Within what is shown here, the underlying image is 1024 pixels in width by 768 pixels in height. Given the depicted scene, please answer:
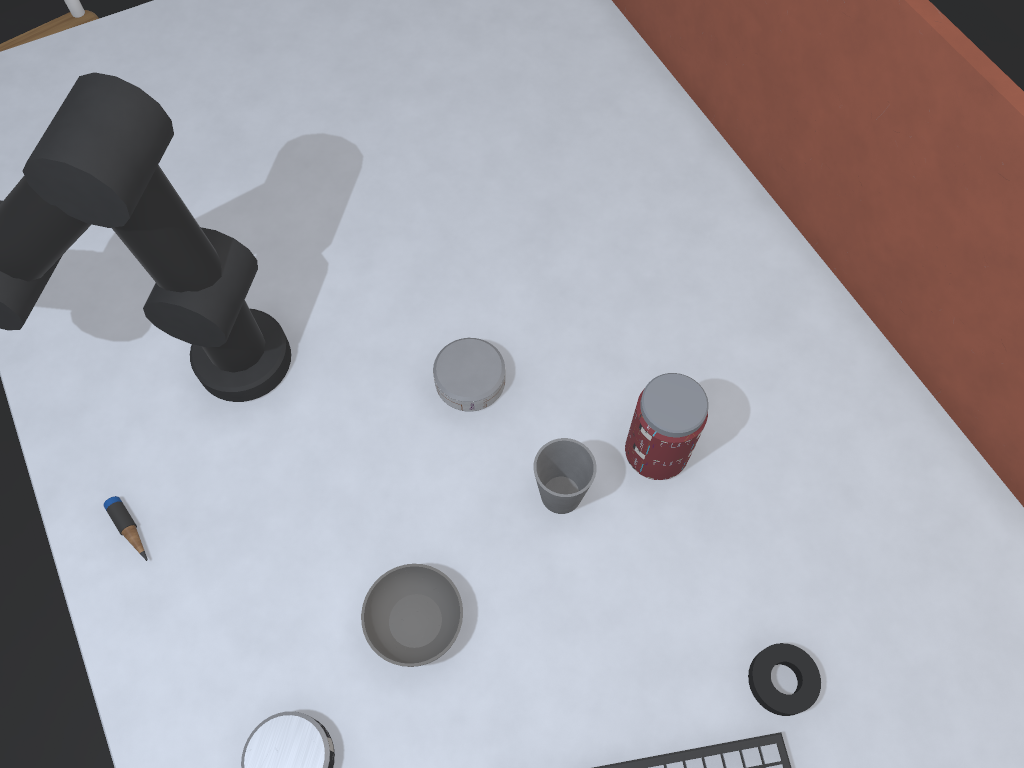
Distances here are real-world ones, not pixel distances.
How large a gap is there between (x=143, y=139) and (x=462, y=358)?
0.430 meters

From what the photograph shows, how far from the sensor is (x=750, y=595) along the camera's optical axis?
952 mm

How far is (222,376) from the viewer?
3.390 feet

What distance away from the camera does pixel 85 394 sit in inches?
41.82

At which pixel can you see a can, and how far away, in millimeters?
(469, 374), 1033 millimeters

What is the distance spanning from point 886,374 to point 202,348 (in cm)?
82.1

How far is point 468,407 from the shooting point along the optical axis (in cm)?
103.6

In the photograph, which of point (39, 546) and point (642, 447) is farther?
point (39, 546)

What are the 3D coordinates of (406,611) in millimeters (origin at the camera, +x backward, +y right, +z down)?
(-942, -112, 242)

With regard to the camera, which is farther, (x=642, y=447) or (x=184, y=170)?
(x=184, y=170)

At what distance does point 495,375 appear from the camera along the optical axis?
103.2cm

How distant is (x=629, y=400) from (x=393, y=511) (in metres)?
0.306

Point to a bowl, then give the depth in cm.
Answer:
[412,615], 94.0 cm

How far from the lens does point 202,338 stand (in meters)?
0.933

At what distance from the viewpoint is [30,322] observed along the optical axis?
1107 mm

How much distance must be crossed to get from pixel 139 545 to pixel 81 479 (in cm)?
12.0

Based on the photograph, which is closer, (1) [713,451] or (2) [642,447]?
(2) [642,447]

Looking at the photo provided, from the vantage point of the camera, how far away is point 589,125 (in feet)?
4.094

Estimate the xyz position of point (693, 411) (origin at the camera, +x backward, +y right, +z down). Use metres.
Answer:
(-0.900, 0.185, 0.028)
